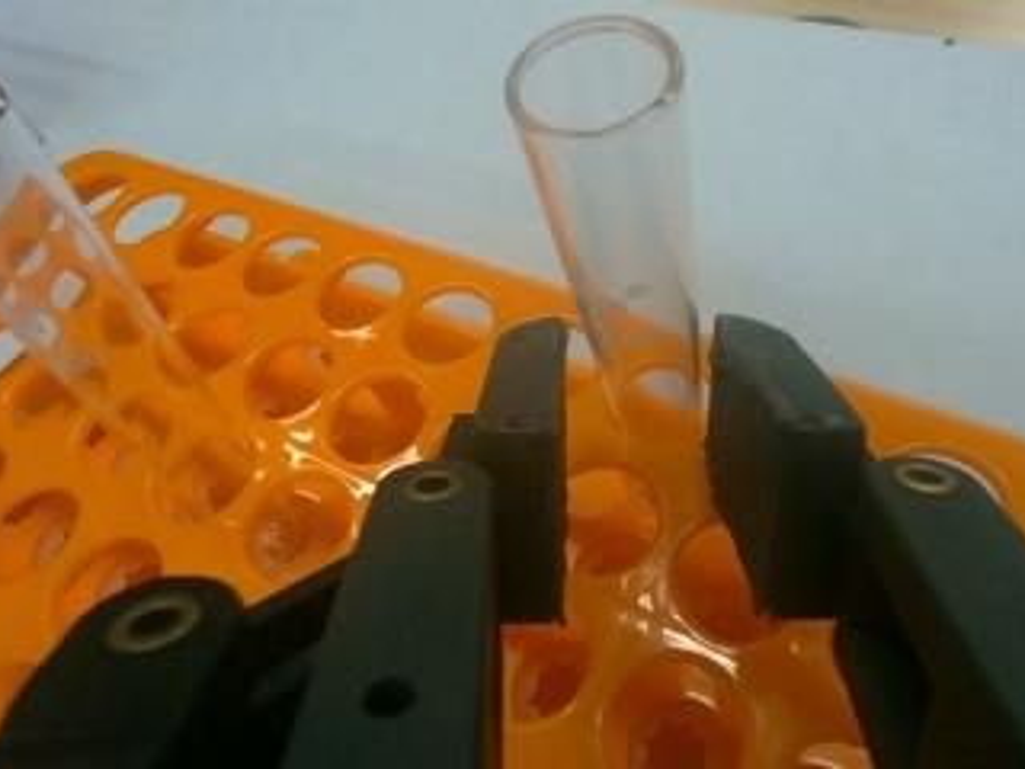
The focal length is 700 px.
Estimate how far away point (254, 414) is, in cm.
12.8
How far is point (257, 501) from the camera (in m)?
0.118
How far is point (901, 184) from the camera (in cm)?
20.6
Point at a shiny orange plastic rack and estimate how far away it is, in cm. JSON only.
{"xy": [337, 325], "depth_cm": 14.0}
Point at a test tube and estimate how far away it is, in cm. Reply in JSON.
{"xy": [1, 222], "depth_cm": 7.3}
